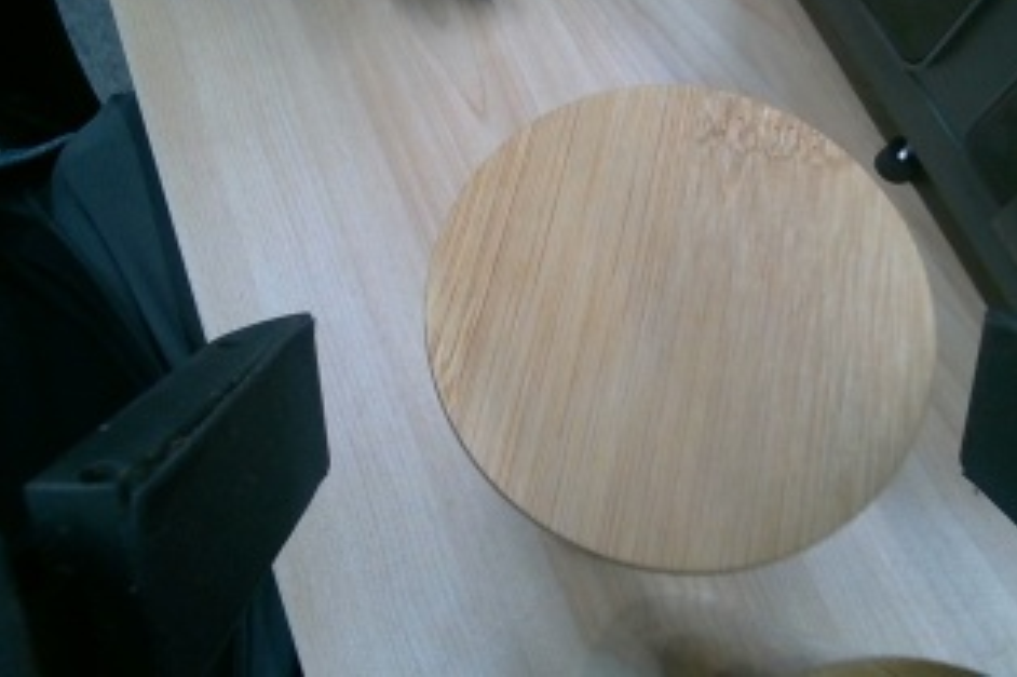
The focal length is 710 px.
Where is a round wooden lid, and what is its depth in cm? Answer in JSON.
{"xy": [685, 312], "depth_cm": 9.2}
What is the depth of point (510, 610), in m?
0.222
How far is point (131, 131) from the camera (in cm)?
31.0
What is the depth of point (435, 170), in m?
0.274
